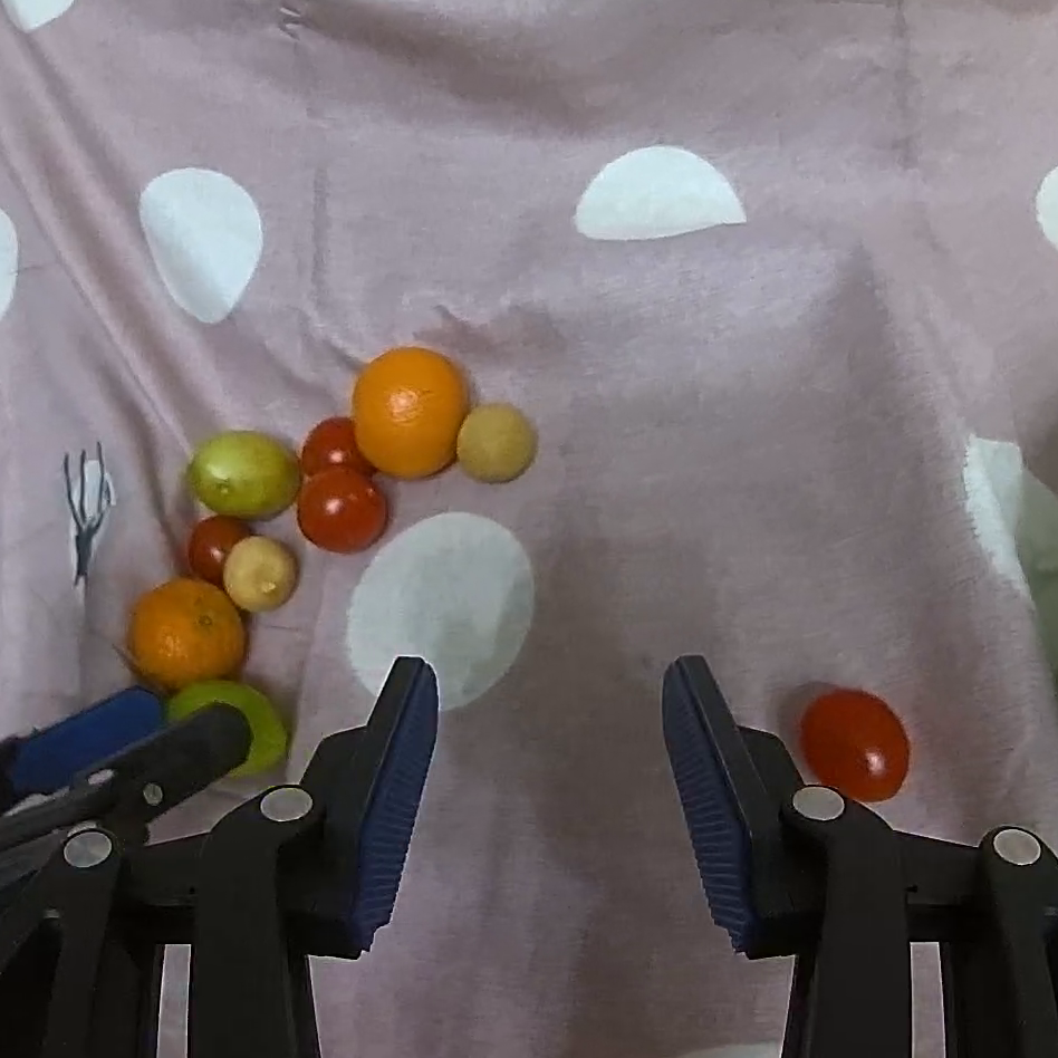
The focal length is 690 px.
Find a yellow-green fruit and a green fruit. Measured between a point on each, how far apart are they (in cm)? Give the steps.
Yellow-green fruit: at (494, 444), depth ~ 22.2 cm
Green fruit: at (247, 474), depth ~ 23.9 cm
Gap in the image plane ~ 9.5 cm
Depth gap = 23.9 - 22.2 = 1.7 cm
Total distance = sqrt(gap in the image plane**2 + depth gap**2) = sqrt(9.5**2 + 1.7**2) = 9.7 cm
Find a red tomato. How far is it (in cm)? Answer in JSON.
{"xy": [854, 742], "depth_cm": 13.7}
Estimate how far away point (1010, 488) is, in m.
0.156
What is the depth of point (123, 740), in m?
0.169
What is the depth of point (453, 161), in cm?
26.1
